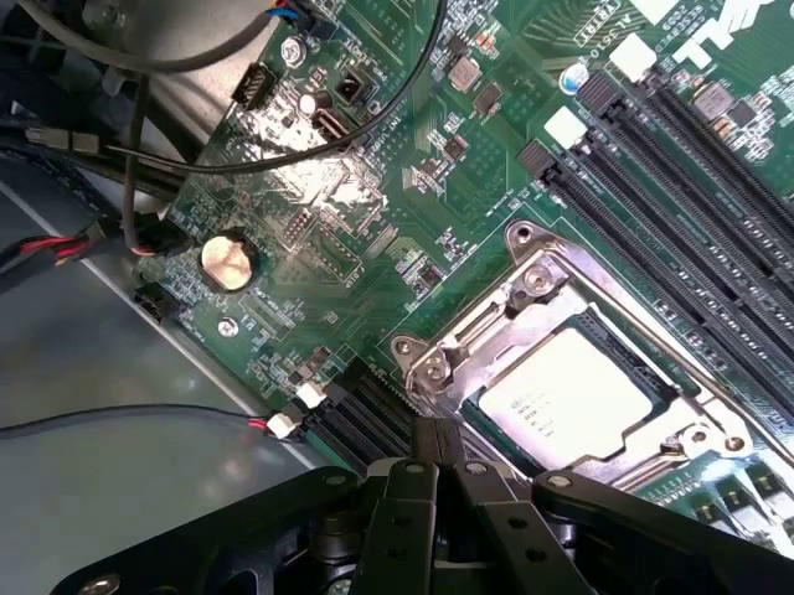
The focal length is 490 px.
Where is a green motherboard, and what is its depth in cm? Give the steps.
Position in the image: (379, 236)
Edge pixels: (171, 221), (751, 221)
Apparent size = 751 − 171 = 580 px
Physical size ≈ 18.7 cm
Distance = focal length × physical size / apparent size = 490 × 18.7 / 580 = 15.8 cm
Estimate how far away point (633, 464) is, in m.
0.160
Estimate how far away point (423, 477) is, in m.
0.108
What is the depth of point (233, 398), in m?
0.195
